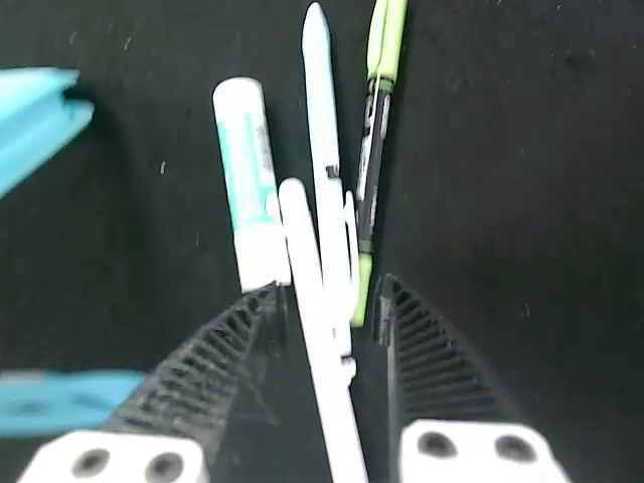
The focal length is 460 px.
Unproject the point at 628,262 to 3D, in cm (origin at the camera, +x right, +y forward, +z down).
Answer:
(12.5, 18.3, 1.0)

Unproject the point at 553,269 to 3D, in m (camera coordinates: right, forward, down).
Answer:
(0.096, 0.186, 0.013)

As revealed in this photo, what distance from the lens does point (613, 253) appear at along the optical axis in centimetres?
18.4

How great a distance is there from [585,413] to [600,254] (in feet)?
0.206

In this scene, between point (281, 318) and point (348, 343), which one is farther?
point (348, 343)

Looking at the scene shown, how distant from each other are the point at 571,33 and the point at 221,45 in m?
0.155

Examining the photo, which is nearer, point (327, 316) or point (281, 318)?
point (281, 318)

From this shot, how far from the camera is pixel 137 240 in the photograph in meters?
0.206

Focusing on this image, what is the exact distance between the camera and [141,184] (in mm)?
210

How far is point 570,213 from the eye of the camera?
7.41 inches

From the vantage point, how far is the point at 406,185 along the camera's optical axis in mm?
197

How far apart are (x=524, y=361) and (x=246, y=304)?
0.398ft

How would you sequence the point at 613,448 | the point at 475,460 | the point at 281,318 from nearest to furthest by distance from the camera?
the point at 475,460 → the point at 281,318 → the point at 613,448

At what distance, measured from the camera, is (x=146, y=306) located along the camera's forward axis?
0.201 m

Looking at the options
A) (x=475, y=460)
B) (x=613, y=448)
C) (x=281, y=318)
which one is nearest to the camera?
(x=475, y=460)

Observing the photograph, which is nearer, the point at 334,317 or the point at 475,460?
the point at 475,460

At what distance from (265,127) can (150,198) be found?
6.2cm

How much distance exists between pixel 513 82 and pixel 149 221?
0.563ft

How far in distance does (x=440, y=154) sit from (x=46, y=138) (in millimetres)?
161

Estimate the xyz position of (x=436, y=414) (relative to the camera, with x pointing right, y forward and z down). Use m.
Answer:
(0.023, 0.087, 0.034)

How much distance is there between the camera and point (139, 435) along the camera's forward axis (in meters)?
0.082

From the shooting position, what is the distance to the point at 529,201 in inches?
7.51

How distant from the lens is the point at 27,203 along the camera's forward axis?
0.214m
